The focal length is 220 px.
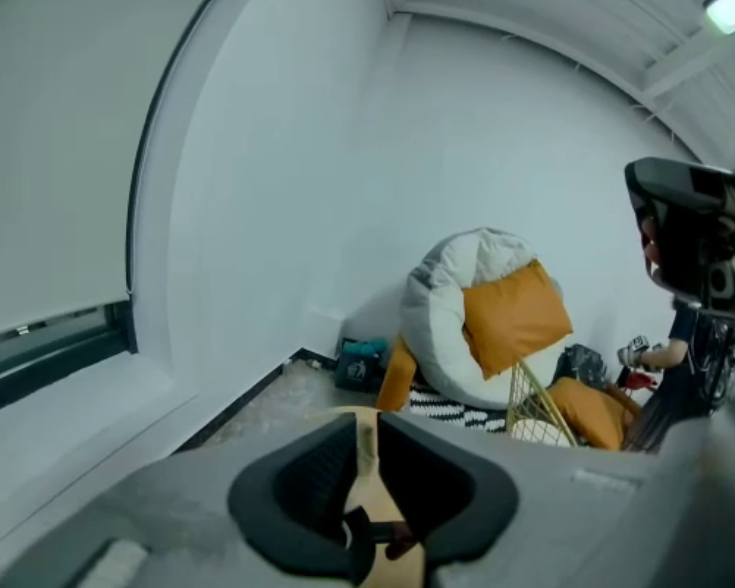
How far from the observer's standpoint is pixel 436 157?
1.224 metres

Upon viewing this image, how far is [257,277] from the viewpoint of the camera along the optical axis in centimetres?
83.8

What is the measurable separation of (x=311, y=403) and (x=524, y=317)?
3.730ft

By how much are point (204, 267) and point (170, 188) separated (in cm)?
24.7

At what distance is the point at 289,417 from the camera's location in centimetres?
99.8

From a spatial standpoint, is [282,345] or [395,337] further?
[395,337]

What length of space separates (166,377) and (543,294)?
59.12 inches

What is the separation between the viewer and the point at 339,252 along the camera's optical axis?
1.417 m

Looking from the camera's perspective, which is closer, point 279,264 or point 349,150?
point 279,264

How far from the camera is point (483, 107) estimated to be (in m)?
1.091

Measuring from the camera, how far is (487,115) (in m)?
1.098

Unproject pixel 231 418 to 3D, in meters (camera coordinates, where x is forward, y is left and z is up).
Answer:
(0.848, 0.634, -0.583)

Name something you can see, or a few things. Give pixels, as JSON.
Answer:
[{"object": "tea bag", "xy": [363, 442]}]

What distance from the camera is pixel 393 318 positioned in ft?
4.831

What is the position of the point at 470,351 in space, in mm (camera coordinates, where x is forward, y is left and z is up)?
(851, -423, -235)

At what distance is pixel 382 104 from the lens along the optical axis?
1174 mm

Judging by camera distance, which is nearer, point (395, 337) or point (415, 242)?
point (415, 242)

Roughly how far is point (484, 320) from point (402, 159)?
1068mm
